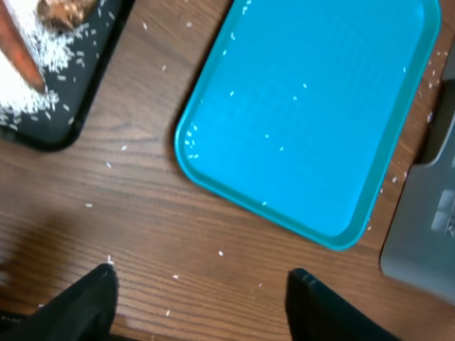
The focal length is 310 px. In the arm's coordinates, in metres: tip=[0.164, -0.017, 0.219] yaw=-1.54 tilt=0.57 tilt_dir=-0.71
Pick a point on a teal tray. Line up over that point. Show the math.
Teal tray: at (291, 124)
Where the gripper would land: (109, 193)
Error right in the picture: about 0.218 m
Error up in the picture: about 0.079 m
Picture right, in the arm's axes = (cos(yaw), sin(yaw)) = (cos(-1.54), sin(-1.54)) = (0.031, -1.000)
Picture up, in the arm's axes = (-sin(yaw), cos(yaw)) = (1.000, 0.031)
Move = error right * picture right + error up * picture up = 0.218 * (0.031, -1.000) + 0.079 * (1.000, 0.031) = (0.086, -0.216) m
Target = tip + move = (0.164, -0.017) + (0.086, -0.216) = (0.250, -0.233) m
Length of the move = sqrt(0.086^2 + (-0.216)^2) = 0.232 m
Lined up before the move (within 0.02 m)? 0.232 >= 0.02, so no
